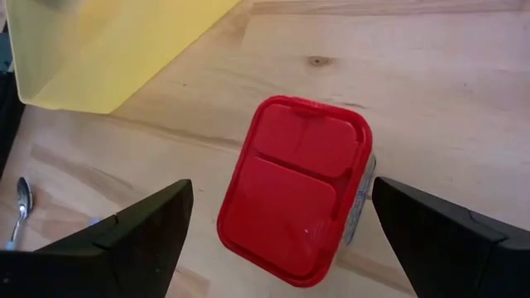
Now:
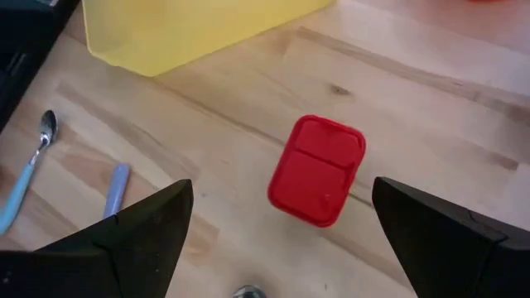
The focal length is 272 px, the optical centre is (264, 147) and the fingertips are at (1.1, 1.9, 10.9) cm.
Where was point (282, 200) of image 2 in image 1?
[241, 244]
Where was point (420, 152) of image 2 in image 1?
[456, 114]
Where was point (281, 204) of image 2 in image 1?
[243, 250]
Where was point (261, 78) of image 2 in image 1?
[222, 76]
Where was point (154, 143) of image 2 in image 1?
[125, 188]
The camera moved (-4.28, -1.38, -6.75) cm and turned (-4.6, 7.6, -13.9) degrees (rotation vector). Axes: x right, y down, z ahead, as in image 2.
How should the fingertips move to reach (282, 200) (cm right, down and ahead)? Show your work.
Match in image 1: (241, 244)
Lens distortion: small
Corrected for the turn = (241, 244) rotated by (4.6, -7.6, 13.9) degrees = (185, 210)
Shift in x = 185 - 282 = -97 px
Pixels from centre = 185 - 264 = -79 px
Depth = (focal length × move right - pixels from centre × move ahead) / shift = (272 × (-4.28) - (-79) × (-6.75)) / (-97) = (-1164.16 - 533.25) / (-97) = -1697.41 / (-97) = 17.5 cm
Right of the camera = (x - centre x) × depth / focal length = (282 - 264) × 17.5 / 272 = 1.2 cm
Down from the camera = (y - centre y) × depth / focal length = (200 - 147) × 17.5 / 272 = 3.4 cm
From the fingertips = (right, down, depth) - fingertips = (1.2, 3.4, 17.5) - (1.1, 1.9, 10.9) = (0.1, 1.5, 6.6) cm
Between the fingers? no
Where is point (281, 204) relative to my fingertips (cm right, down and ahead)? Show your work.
Match in image 1: (243, 250)
Lens distortion: small
Corrected for the turn = (243, 250) rotated by (4.6, -7.6, 13.9) degrees = (186, 216)
Shift in x = 186 - 281 = -95 px
Pixels from centre = 186 - 264 = -78 px
Depth = (focal length × move right - pixels from centre × move ahead) / shift = (272 × (-4.28) - (-78) × (-6.75)) / (-95) = (-1164.16 - 526.5) / (-95) = -1690.66 / (-95) = 17.8 cm
Right of the camera = (x - centre x) × depth / focal length = (281 - 264) × 17.8 / 272 = 1.1 cm
Down from the camera = (y - centre y) × depth / focal length = (204 - 147) × 17.8 / 272 = 3.7 cm
From the fingertips = (right, down, depth) - fingertips = (1.1, 3.7, 17.8) - (1.1, 1.9, 10.9) = (0.0, 1.8, 6.9) cm
Between the fingers? no
